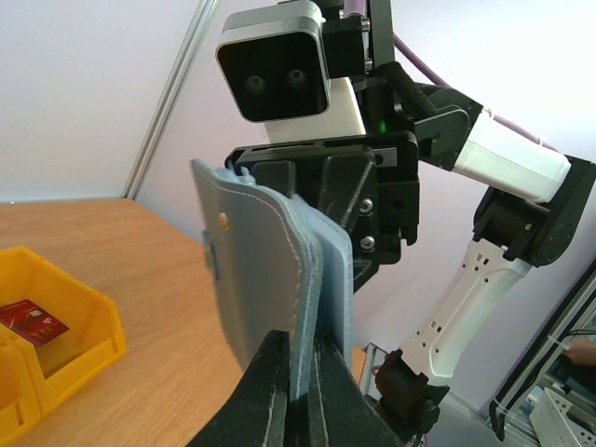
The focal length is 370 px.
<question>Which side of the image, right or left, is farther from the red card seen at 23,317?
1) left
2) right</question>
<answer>2) right</answer>
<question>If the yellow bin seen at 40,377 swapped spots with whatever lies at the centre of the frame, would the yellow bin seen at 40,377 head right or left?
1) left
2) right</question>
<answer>2) right</answer>
